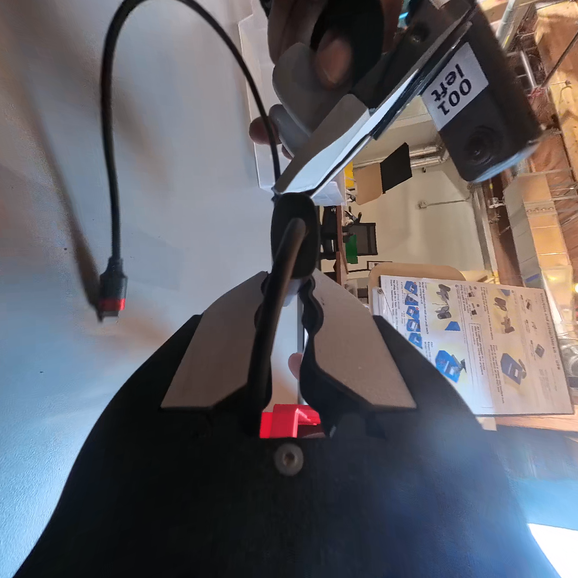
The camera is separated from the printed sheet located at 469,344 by 20.6 inches.
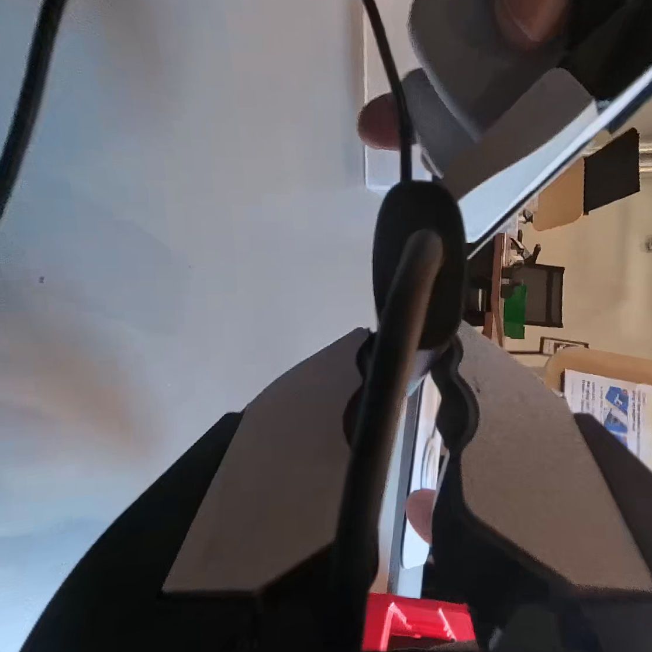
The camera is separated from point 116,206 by 6.2 inches.
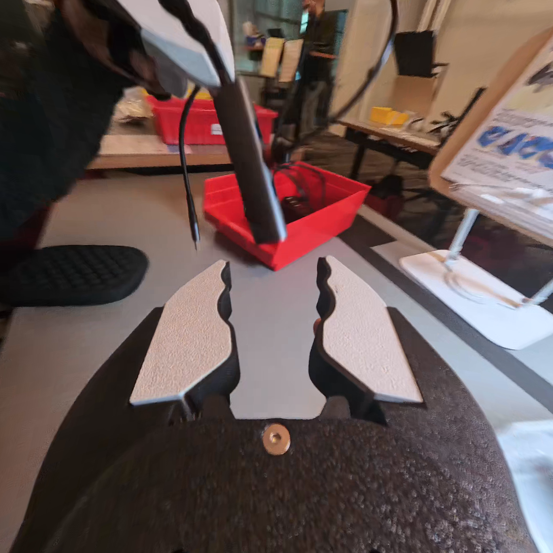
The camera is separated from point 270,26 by 174.5 inches.
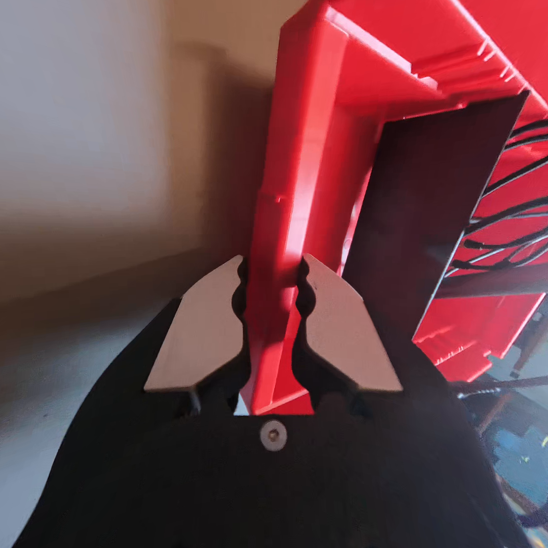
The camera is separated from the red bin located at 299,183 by 3.8 inches.
